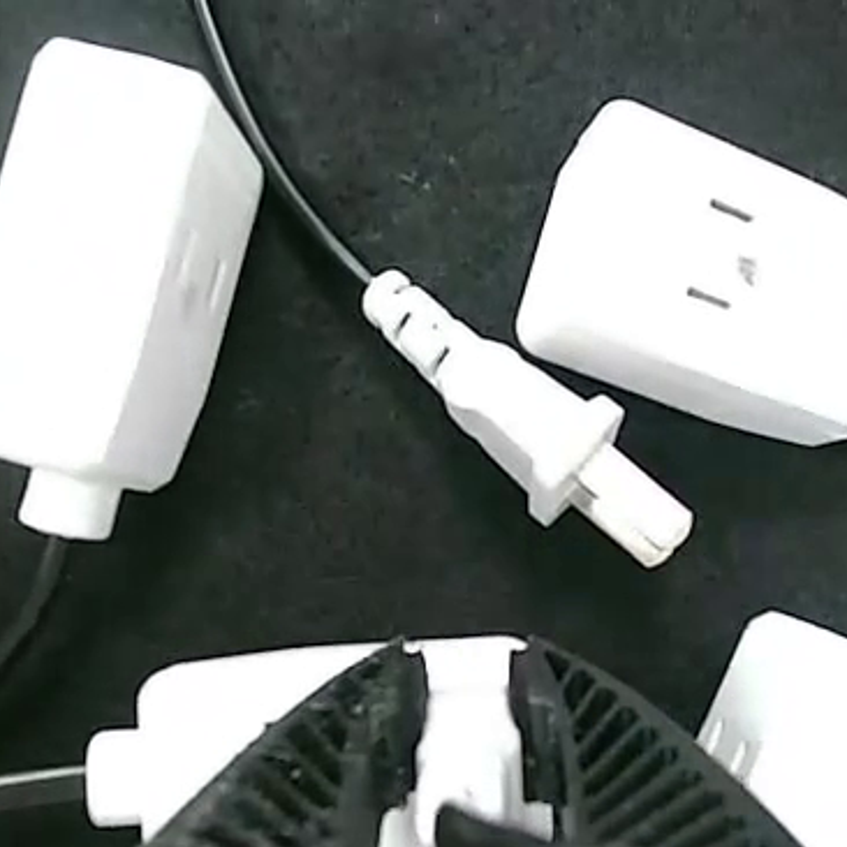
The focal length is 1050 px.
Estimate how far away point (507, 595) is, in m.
0.147
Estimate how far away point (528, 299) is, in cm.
13.3
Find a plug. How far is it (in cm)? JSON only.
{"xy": [130, 179], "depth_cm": 11.9}
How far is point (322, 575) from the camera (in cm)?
14.5
